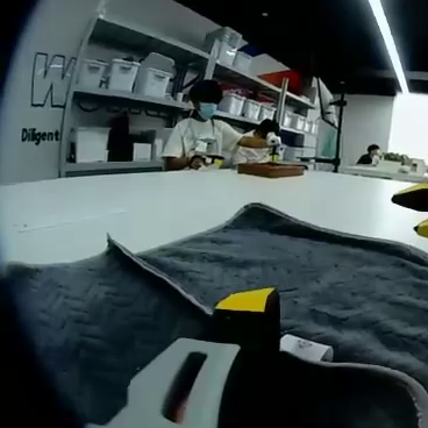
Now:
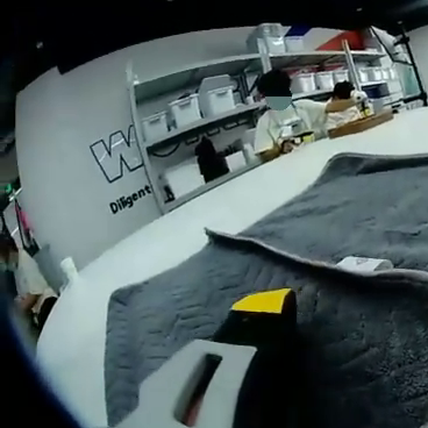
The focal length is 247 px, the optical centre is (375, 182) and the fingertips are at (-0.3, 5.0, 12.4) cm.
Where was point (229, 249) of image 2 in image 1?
[133, 274]
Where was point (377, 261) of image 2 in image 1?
[321, 347]
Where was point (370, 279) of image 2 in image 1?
[325, 369]
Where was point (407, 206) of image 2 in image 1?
[329, 285]
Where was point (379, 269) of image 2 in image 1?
[329, 359]
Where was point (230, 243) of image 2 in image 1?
[135, 269]
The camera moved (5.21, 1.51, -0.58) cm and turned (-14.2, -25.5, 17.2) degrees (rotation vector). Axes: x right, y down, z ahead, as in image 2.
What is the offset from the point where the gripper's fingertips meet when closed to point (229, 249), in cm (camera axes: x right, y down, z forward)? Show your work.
Same point in image 1: (133, 274)
Lens distortion: too large to triangulate
Depth by eye ~ 23.5 cm
Right of the camera ~ -16.5 cm
Down from the camera ~ 7.5 cm
Offset = (right, down, depth) - fingertips = (-16.5, 7.5, 23.5) - (-0.3, 5.0, 12.4) = (-16.2, 2.5, 11.1) cm
Between the fingers? no
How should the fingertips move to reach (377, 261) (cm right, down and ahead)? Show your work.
Same point in image 1: (321, 347)
Lens distortion: large, but it mostly cancels out here
With the camera's turn undone = (321, 347) rotated by (14.2, 25.5, -17.2) degrees = (471, 266)
Parallax in x = 471 - 377 = 94 px
Pixels from centre = 471 - 375 = 96 px
Depth = (focal length * move right - pixels from centre * move ahead) / parallax = (247 * 5.21 - 96 * (-0.58)) / 94 = (1286.87 - (-55.68)) / 94 = 1342.55 / 94 = 14.3 cm
Right of the camera = (x - centre x) * depth / focal length = (377 - 375) * 14.3 / 247 = 0.1 cm
Down from the camera = (y - centre y) * depth / focal length = (261 - 182) * 14.3 / 247 = 4.6 cm
Offset = (right, down, depth) - fingertips = (0.1, 4.6, 14.3) - (-0.3, 5.0, 12.4) = (0.4, -0.4, 1.9) cm
Between the fingers? no
